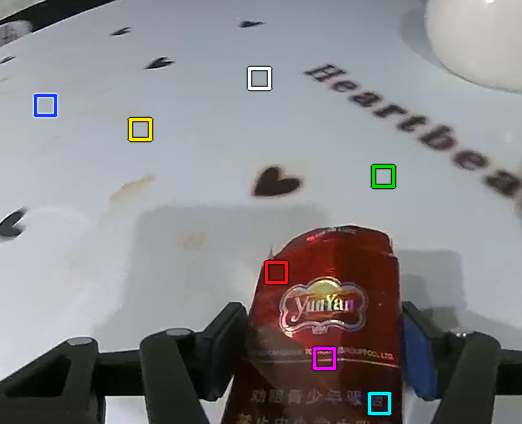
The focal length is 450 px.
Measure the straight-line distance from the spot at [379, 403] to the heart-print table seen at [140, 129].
26.1 centimeters
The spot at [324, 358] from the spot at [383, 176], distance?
13.6 centimeters
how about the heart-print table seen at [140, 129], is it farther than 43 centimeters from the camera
nope
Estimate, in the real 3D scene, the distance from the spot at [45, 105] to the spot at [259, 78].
20.8 centimeters
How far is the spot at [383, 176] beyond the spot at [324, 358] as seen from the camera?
11.2 centimeters
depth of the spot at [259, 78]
34.9 centimeters
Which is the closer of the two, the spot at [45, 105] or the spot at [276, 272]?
the spot at [276, 272]
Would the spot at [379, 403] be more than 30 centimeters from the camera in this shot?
nope
